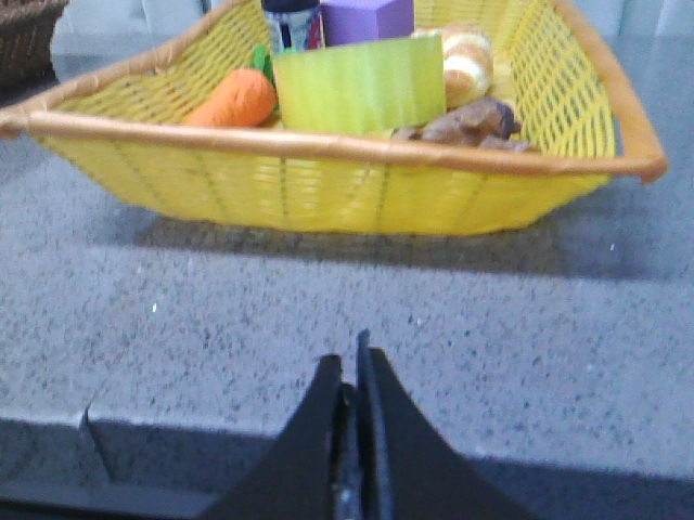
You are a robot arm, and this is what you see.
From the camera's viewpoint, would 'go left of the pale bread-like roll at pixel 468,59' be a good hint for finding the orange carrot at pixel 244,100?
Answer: yes
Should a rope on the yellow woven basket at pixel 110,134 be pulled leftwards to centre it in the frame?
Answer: no
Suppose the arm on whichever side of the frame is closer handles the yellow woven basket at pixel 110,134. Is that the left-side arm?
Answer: yes
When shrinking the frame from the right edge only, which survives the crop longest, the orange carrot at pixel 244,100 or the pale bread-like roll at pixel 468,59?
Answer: the orange carrot
